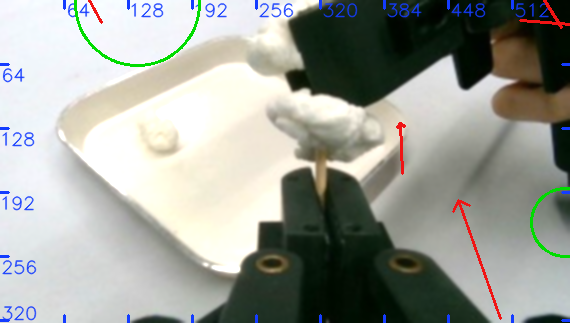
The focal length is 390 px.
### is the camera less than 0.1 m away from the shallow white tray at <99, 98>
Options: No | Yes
No

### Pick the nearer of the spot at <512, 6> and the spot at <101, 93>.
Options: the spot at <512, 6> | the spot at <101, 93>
the spot at <512, 6>

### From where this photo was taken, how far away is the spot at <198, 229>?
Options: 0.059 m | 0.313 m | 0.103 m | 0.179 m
0.179 m

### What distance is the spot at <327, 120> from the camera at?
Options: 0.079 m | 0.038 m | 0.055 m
0.079 m

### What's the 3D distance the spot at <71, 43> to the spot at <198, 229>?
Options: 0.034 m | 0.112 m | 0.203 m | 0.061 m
0.203 m

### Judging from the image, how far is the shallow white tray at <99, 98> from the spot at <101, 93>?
0.003 m

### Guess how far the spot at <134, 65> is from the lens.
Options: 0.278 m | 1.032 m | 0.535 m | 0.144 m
0.278 m

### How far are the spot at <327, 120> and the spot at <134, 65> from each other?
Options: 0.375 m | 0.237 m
0.237 m

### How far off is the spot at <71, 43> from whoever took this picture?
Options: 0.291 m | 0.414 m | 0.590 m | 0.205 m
0.291 m

